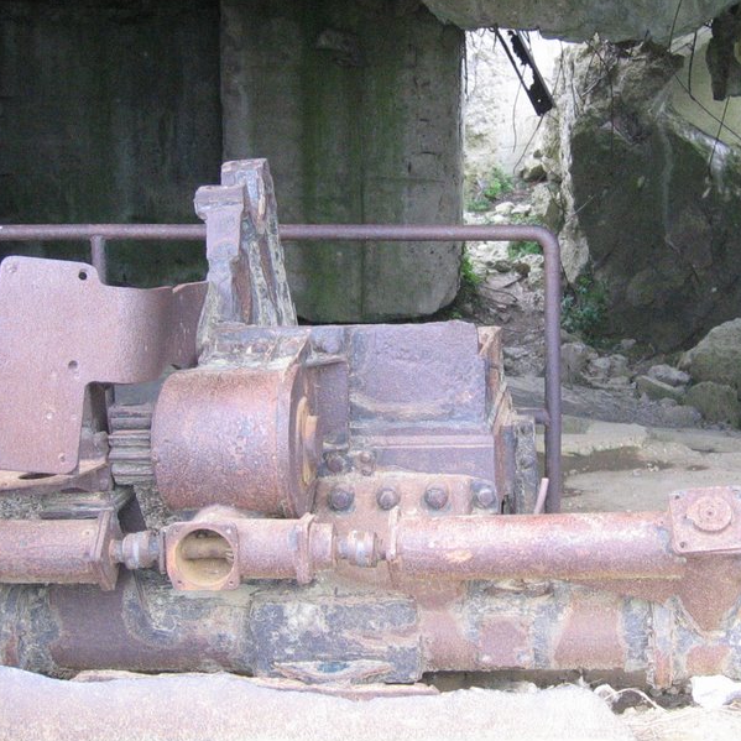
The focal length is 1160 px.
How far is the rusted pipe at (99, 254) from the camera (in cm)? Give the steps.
Edges: (98, 235), (100, 279)
Actual span ≈ 11.9 cm
Apparent span = √((100 − 98)² + (279 − 235)²) = 44 px
Depth = focal length × actual span ÷ apparent span = 1160 × 11.9 ÷ 44 = 313.7 cm
